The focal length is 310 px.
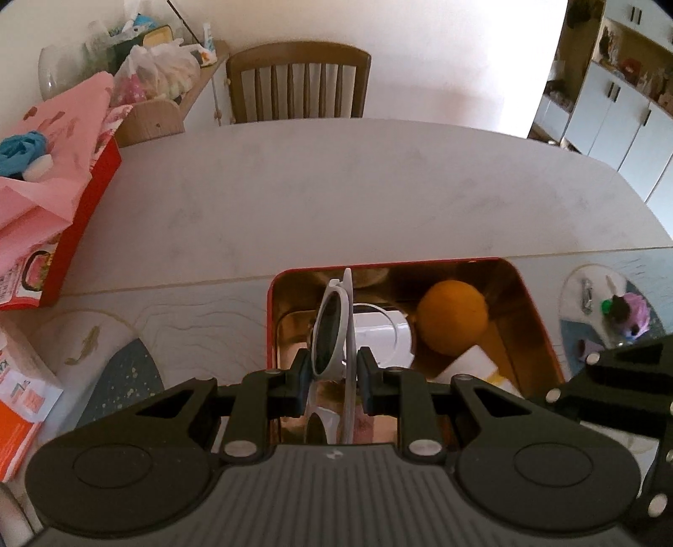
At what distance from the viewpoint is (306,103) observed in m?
0.954

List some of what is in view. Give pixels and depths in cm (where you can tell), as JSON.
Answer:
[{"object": "pale table", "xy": [337, 189], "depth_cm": 35.2}, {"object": "white tape roll", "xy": [475, 364], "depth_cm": 17.7}, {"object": "shiny round lid", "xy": [379, 333], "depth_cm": 21.3}, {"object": "red tin", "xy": [269, 320], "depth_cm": 18.0}, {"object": "pink bag", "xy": [52, 189]}, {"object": "wooden chair", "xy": [300, 53], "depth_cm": 79.8}]

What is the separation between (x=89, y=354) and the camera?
8.51 inches

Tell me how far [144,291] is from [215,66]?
69.7cm

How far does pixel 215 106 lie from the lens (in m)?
0.676

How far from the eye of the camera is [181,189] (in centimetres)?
35.0

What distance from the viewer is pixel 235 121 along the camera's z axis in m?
0.923

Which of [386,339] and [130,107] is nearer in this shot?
[386,339]

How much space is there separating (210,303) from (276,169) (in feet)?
0.659

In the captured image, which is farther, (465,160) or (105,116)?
(465,160)

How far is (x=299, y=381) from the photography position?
10.7cm

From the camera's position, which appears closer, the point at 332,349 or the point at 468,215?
the point at 332,349

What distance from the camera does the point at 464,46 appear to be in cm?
85.0

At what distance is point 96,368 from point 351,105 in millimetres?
1034

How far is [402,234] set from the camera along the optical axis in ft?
1.033

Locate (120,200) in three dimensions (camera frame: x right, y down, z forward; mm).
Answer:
(-283, -106, 340)

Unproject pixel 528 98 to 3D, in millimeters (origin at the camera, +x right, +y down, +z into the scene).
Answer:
(863, -807, 1026)

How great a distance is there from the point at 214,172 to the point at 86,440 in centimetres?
38.0
